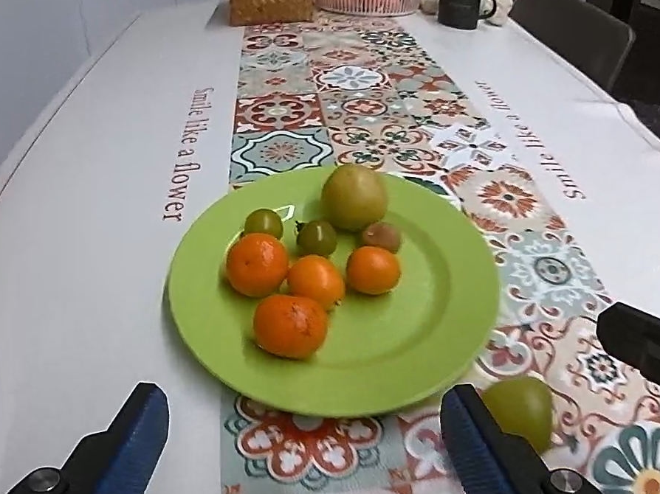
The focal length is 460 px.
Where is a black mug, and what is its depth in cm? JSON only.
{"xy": [461, 2], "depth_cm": 71.8}
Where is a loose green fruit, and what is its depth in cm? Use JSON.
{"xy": [520, 407], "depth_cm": 19.3}
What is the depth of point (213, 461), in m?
0.225
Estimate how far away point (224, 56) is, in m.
0.639
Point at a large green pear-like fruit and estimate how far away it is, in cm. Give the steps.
Position in the image: (353, 196)
Opposite edges: (349, 231), (360, 165)
Size in the image = sqrt((360 - 349)^2 + (231 - 165)^2) = 67 px
Real size ≈ 4.8 cm
Depth = focal length * real size / size in the image = 460 * 4.8 / 67 = 33.0 cm
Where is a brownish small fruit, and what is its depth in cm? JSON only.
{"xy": [382, 236], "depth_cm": 30.3}
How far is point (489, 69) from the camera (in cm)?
59.9
